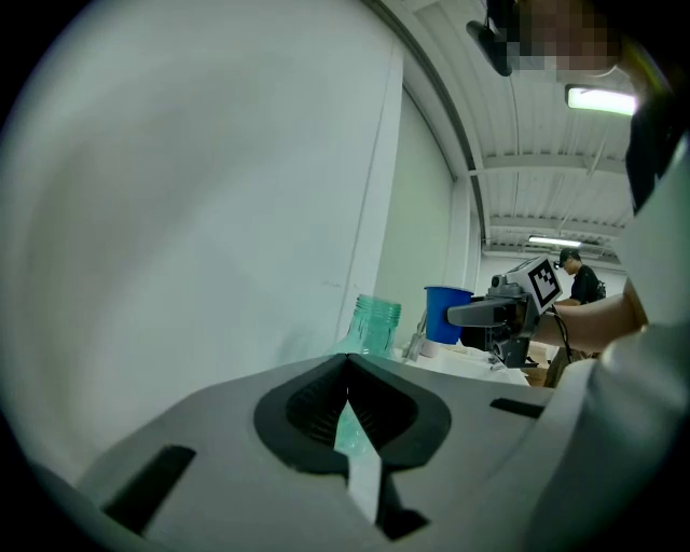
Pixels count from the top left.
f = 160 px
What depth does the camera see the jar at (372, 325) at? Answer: It's roughly 20.5 cm from the lens.
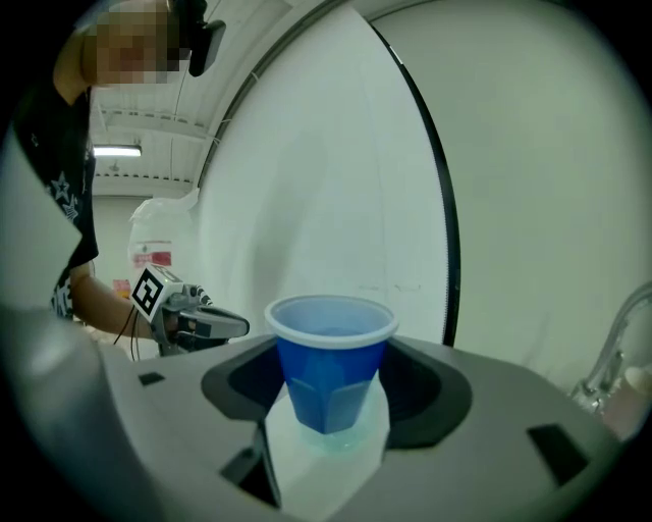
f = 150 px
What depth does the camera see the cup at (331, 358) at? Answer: It's roughly 7.3 cm from the lens.
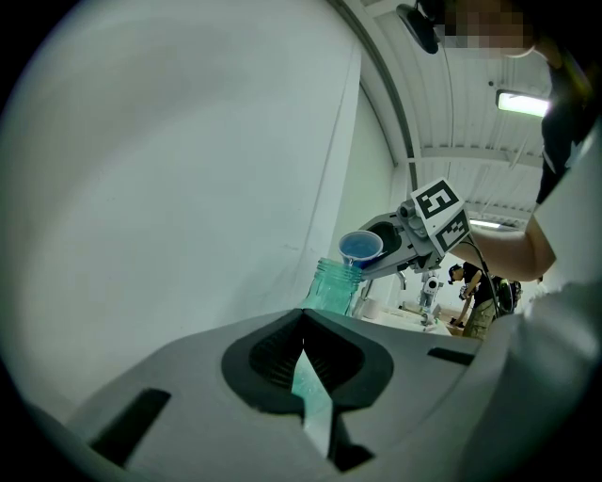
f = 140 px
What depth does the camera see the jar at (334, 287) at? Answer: It's roughly 17.4 cm from the lens.
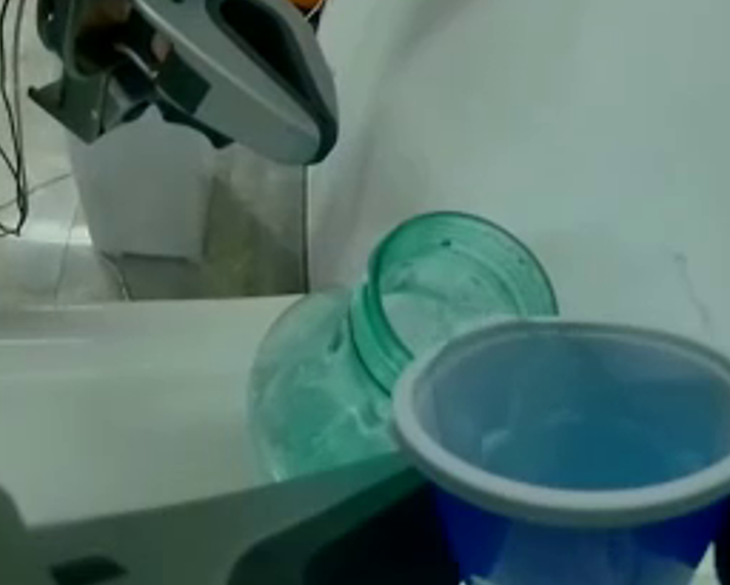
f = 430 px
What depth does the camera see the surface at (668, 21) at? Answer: It's roughly 16.2 cm from the lens.
